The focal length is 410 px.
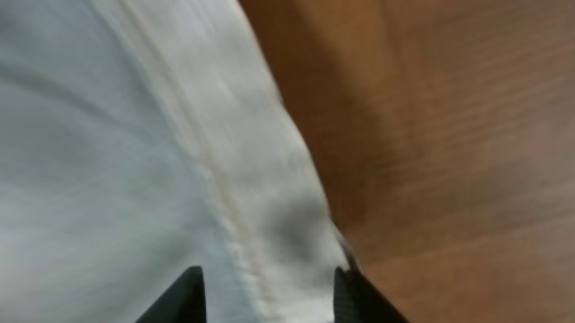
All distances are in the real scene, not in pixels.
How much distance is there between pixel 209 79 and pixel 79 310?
116 millimetres

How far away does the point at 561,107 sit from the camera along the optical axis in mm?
125

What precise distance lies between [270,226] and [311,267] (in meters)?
0.022

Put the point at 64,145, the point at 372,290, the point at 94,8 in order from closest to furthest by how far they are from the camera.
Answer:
the point at 372,290 < the point at 94,8 < the point at 64,145

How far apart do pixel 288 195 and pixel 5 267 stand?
12.1 centimetres

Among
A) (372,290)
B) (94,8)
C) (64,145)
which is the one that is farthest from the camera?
(64,145)

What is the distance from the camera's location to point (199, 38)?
121 mm

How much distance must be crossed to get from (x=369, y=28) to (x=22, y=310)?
17.8 cm

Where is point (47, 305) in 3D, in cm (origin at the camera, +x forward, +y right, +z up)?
(17.2, -10.0, -6.0)

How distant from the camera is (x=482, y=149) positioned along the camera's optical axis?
0.133 metres

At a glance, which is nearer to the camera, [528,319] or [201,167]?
[201,167]

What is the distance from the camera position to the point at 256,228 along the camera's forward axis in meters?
0.145

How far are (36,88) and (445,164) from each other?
0.449 feet

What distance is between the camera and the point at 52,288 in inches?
6.60

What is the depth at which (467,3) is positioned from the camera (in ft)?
0.378

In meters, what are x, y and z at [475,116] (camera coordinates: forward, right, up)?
(0.128, 0.058, 0.014)

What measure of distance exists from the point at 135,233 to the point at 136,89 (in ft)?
0.182

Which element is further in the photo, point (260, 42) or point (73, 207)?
point (73, 207)

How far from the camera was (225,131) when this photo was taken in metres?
0.132

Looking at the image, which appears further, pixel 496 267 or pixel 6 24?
pixel 496 267

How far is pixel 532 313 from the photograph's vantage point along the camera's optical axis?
0.157 meters

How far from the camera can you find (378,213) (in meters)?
0.144

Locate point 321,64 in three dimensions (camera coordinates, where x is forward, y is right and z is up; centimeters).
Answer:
(12.5, 1.0, 3.0)
